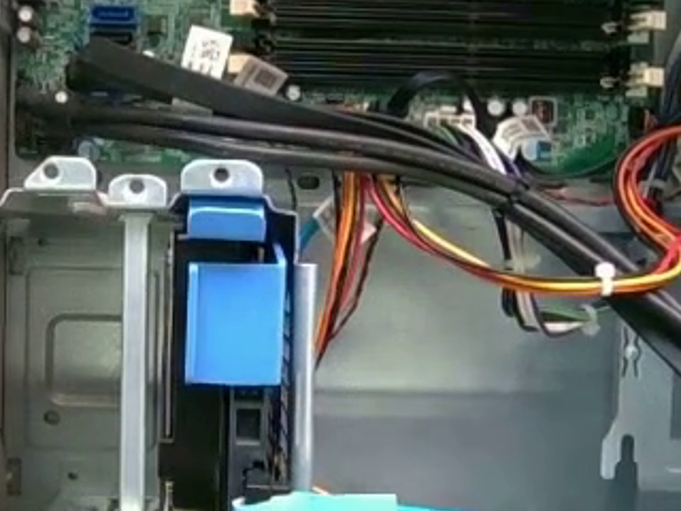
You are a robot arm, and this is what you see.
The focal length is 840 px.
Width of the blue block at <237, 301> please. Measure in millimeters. 20 millimeters
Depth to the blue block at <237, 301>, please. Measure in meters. 0.180 meters
